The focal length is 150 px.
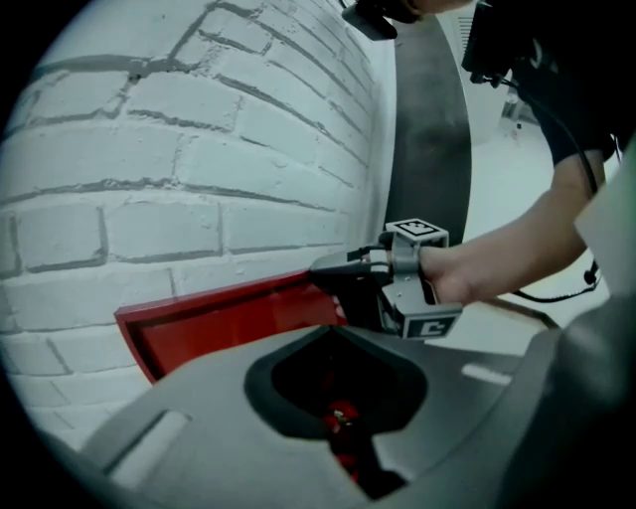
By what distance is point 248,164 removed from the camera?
14.1 centimetres

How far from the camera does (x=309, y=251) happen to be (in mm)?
246

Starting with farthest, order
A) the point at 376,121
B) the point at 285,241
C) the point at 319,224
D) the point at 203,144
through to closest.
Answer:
the point at 376,121 > the point at 319,224 > the point at 285,241 > the point at 203,144

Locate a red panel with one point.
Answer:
[229,322]

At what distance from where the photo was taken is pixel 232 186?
135 mm

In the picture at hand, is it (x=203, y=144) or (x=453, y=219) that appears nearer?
(x=203, y=144)

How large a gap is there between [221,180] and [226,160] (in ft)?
0.071

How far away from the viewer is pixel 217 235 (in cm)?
13.6

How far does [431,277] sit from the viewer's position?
12.9cm

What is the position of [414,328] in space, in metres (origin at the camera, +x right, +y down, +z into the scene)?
(0.084, 0.067, 0.113)

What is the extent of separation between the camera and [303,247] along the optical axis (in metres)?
0.233

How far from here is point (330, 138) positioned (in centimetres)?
22.1

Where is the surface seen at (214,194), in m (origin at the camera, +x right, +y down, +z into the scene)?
(-0.105, -0.059, 0.124)

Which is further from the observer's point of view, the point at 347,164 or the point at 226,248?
the point at 347,164

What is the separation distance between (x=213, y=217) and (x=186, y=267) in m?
0.057

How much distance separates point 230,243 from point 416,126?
21.43 inches

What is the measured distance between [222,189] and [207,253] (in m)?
0.066

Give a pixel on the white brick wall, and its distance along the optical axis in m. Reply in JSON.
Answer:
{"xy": [199, 180], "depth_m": 0.110}

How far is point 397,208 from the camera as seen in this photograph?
1.197 ft
